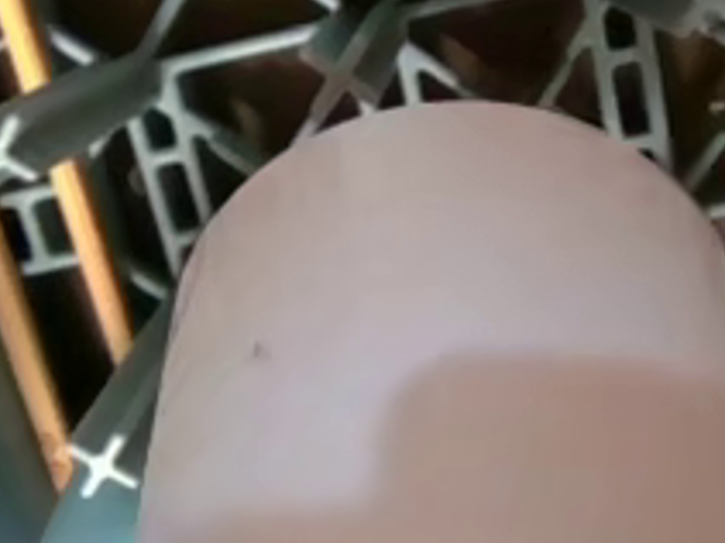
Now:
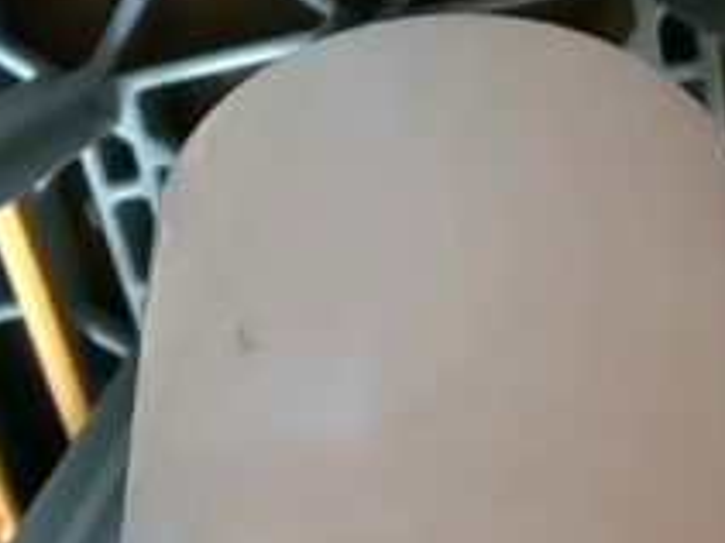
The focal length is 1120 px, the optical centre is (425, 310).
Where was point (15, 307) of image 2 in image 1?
[71, 254]
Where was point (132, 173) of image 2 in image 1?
[171, 142]
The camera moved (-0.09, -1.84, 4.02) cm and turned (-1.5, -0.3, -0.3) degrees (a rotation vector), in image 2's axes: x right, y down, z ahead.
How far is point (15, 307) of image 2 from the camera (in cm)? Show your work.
In image 1: (71, 254)
Lens distortion: small
With the camera's turn undone = (71, 254) rotated by (1.5, 0.3, 0.3) degrees = (77, 223)
Disparity in y = 223 - 307 = -84 px
Pixels from centre = 223 - 310 = -87 px
Depth = (focal length * move down - pixels from centre * move ahead) / disparity = (1120 * (-1.84) - (-87) * 4.02) / (-84) = (-2060.8 - (-349.74)) / (-84) = -1711.06 / (-84) = 20.4 cm
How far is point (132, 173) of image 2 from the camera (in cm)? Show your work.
In image 1: (171, 142)
Lens distortion: small
With the camera's turn undone = (171, 142) rotated by (1.5, 0.3, 0.3) degrees = (177, 111)
Disparity in y = 111 - 173 = -62 px
Pixels from centre = 111 - 310 = -199 px
Depth = (focal length * move down - pixels from centre * move ahead) / disparity = (1120 * (-1.84) - (-199) * 4.02) / (-62) = (-2060.8 - (-799.98)) / (-62) = -1260.82 / (-62) = 20.3 cm
